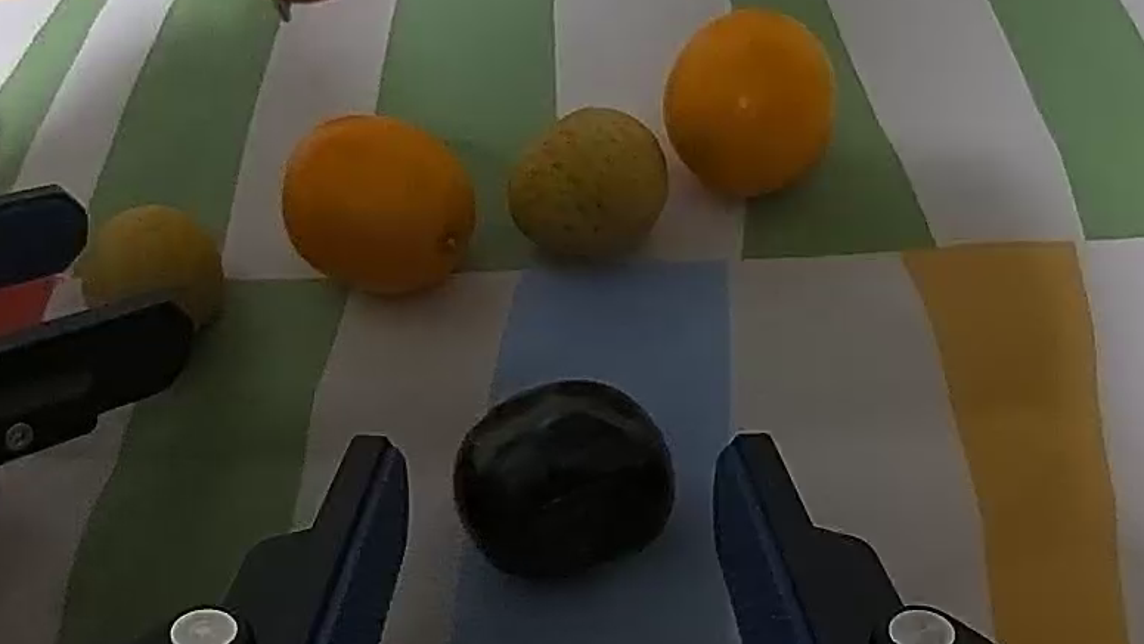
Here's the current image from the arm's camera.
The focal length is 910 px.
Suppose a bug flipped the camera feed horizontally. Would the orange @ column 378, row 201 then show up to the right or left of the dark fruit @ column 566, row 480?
right
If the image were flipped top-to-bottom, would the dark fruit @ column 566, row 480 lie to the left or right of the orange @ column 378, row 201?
right
